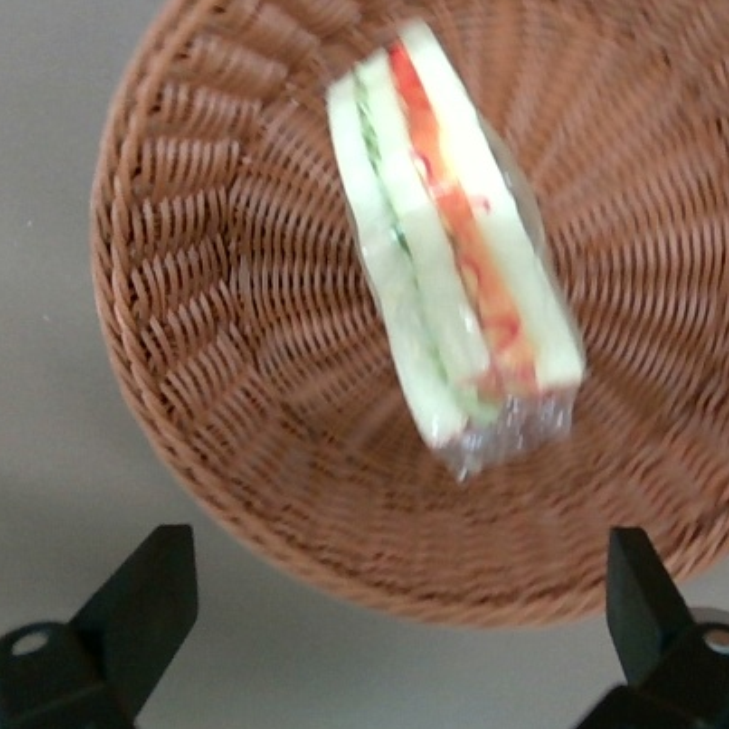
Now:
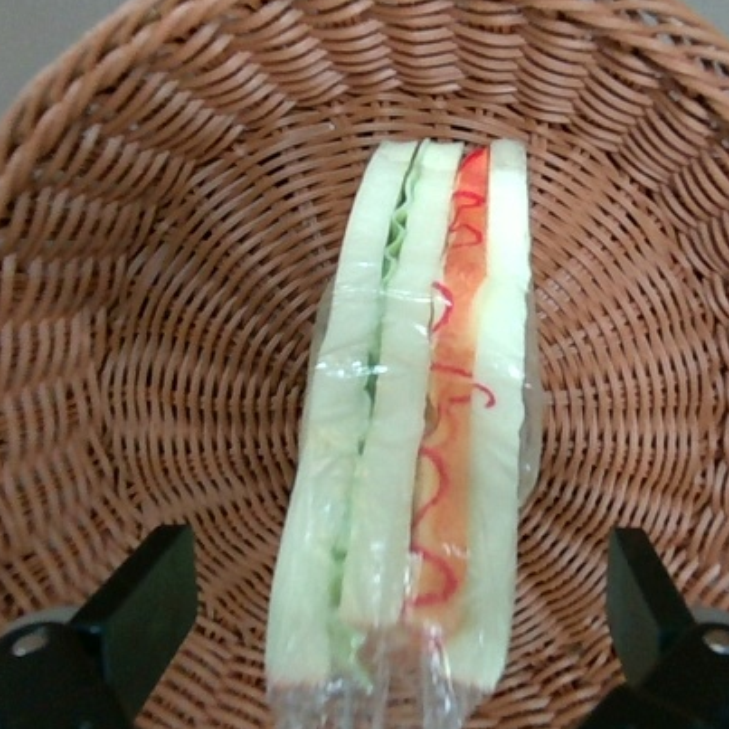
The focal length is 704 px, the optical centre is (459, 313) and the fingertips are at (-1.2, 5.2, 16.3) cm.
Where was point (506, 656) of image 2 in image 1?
[579, 362]
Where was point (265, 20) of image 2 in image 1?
[198, 57]
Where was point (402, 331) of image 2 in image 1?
[406, 199]
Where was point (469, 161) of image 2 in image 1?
[394, 59]
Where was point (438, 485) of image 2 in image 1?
[476, 276]
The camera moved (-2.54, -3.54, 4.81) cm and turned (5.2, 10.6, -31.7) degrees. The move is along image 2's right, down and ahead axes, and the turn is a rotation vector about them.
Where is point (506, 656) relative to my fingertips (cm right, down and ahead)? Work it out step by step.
Same point in image 1: (579, 362)
Lens distortion: small
With the camera's turn undone = (579, 362) rotated by (-5.2, -10.6, 31.7) degrees = (394, 444)
Shift in y = 444 − 656 = -212 px
Pixels from centre = 444 − 313 = 131 px
Depth = (focal length × move down − pixels from centre × move ahead) / shift = (704 × (-3.54) − 131 × 4.81) / (-212) = (-2492.16 − 630.11) / (-212) = -3122.27 / (-212) = 14.7 cm
Right of the camera = (x − centre x) × depth / focal length = (506 − 459) × 14.7 / 704 = 1.0 cm
Down from the camera = (y − centre y) × depth / focal length = (656 − 313) × 14.7 / 704 = 7.2 cm
Offset = (right, down, depth) − fingertips = (1.0, 7.2, 14.7) − (-1.2, 5.2, 16.3) = (2.2, 2.0, -1.6) cm
Between the fingers? maybe
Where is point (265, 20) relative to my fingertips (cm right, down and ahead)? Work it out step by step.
Same point in image 1: (198, 57)
Lens distortion: small
With the camera's turn undone = (198, 57) rotated by (-5.2, -10.6, 31.7) degrees = (226, -26)
Shift in y = -26 − 20 = -46 px
Pixels from centre = -26 − 313 = -339 px
Depth = (focal length × move down − pixels from centre × move ahead) / shift = (704 × (-3.54) − (-339) × 4.81) / (-46) = (-2492.16 − (-1630.59)) / (-46) = -861.57 / (-46) = 18.7 cm
Right of the camera = (x − centre x) × depth / focal length = (265 − 459) × 18.7 / 704 = -5.2 cm
Down from the camera = (y − centre y) × depth / focal length = (20 − 313) × 18.7 / 704 = -7.8 cm
Offset = (right, down, depth) − fingertips = (-5.2, -7.8, 18.7) − (-1.2, 5.2, 16.3) = (-4.0, -13.0, 2.4) cm
Between the fingers? no
